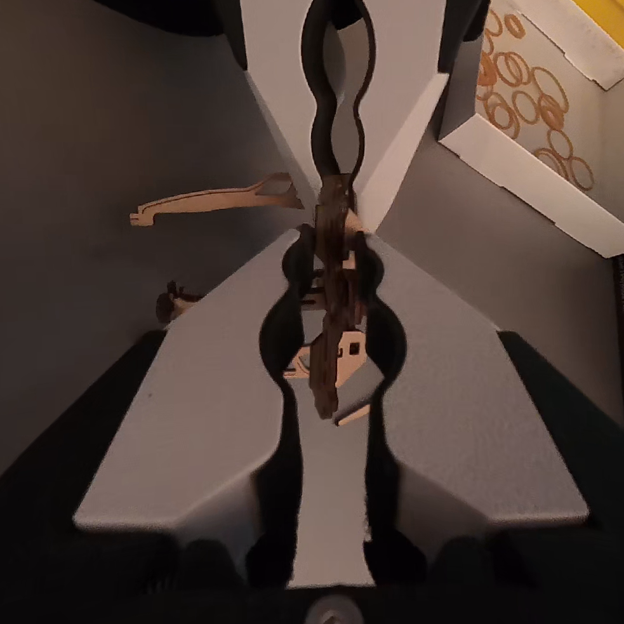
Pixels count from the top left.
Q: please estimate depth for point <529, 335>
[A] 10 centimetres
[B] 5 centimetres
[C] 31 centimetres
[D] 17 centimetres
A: C
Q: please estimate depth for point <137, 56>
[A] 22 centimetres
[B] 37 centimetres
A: A
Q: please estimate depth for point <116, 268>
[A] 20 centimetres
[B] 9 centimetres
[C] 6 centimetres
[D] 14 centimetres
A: A
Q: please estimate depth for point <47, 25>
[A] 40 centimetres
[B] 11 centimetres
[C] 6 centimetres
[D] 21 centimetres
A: D
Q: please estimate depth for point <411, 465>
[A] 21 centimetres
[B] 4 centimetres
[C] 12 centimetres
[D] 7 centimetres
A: D
